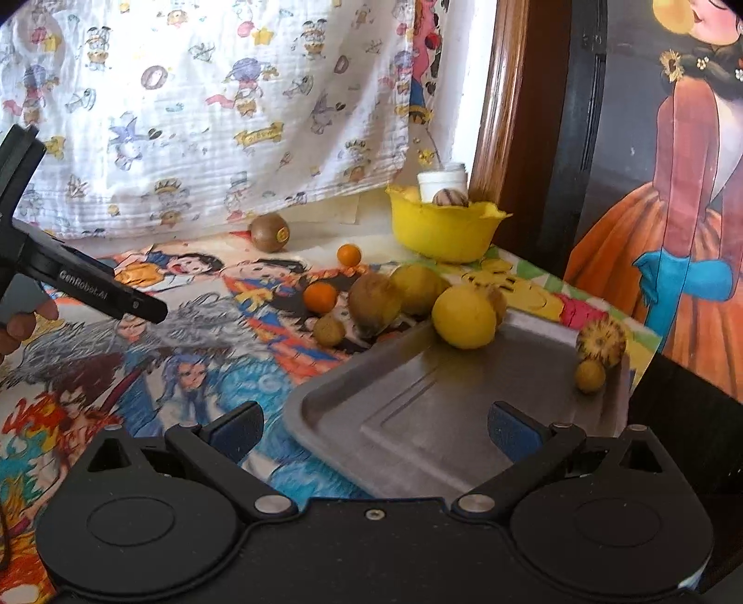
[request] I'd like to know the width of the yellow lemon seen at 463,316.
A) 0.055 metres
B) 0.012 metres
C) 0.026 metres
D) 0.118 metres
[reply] A
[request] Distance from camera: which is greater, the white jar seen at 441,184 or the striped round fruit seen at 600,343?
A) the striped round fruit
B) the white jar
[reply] B
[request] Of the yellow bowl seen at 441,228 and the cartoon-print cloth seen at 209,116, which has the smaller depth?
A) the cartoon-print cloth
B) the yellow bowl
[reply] A
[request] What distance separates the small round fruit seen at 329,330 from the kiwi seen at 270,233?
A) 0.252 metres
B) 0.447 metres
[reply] A
